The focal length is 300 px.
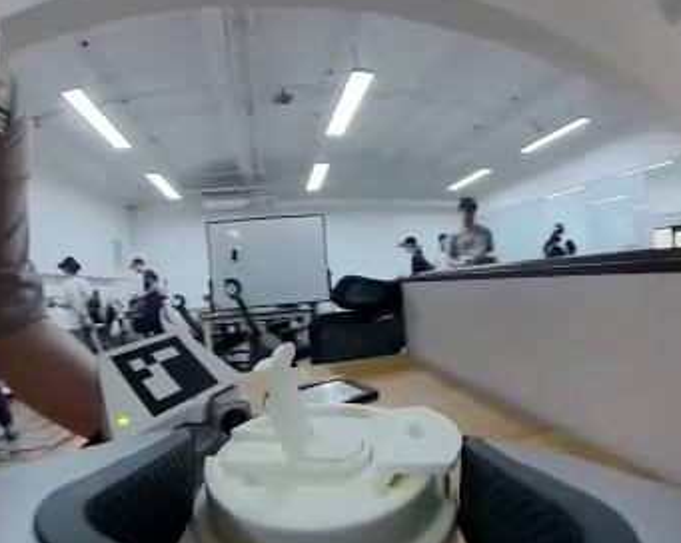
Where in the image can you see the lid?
[336, 484]

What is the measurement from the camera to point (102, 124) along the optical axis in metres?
2.593

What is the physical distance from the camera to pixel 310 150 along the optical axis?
18.111 feet

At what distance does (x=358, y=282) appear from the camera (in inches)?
39.55

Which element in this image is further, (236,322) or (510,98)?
(510,98)

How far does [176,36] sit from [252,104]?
4.460ft

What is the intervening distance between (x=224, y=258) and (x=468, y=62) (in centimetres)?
381.7

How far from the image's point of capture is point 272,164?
230.00 inches

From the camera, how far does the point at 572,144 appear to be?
4350 mm

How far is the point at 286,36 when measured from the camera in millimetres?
2802

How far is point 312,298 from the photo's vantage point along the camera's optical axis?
2978 millimetres

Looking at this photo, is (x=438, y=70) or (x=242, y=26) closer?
(x=242, y=26)

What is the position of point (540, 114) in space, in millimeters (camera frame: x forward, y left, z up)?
(4423, -3395, 2722)

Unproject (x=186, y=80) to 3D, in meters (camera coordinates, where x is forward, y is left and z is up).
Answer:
(3.016, 1.752, 2.254)

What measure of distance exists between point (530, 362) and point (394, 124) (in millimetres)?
5215

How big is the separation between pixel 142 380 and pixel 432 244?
660.3cm

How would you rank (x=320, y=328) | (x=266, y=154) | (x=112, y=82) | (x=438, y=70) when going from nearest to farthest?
(x=320, y=328), (x=112, y=82), (x=438, y=70), (x=266, y=154)

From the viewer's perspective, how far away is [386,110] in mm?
4468
